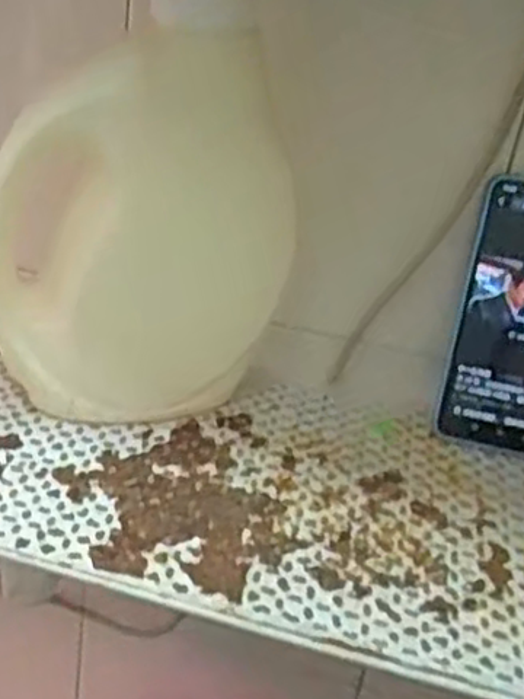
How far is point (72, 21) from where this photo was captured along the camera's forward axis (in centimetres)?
66.8

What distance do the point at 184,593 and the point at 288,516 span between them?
0.091 meters

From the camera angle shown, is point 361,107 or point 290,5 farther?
point 361,107

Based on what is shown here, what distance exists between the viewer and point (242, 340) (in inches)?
23.25

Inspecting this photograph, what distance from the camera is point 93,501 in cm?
51.7

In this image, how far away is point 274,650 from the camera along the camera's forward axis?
0.856 metres

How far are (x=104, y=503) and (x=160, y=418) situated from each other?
0.088 metres

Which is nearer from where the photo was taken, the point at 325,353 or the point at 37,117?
the point at 37,117

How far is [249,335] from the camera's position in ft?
1.933

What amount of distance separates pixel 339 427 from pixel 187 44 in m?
0.273

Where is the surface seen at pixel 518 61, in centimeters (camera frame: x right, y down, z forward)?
(15.6, -17.7, 58.2)

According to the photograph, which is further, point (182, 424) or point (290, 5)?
point (182, 424)

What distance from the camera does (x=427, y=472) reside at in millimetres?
604

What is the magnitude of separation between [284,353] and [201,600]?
0.249 metres

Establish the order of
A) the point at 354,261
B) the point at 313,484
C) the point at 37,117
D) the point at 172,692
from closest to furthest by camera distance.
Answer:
the point at 37,117 < the point at 313,484 < the point at 354,261 < the point at 172,692

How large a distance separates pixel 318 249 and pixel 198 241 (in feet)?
0.422

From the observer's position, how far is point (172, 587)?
1.538 ft

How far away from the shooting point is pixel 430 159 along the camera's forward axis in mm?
624

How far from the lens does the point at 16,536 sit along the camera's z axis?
1.573 ft

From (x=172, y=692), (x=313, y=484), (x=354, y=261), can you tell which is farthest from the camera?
(x=172, y=692)

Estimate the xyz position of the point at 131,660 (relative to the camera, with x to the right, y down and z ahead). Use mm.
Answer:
(-121, 285, 844)

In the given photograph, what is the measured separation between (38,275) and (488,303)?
293 millimetres

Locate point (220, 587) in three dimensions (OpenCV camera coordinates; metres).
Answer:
(-0.022, 0.121, 0.474)
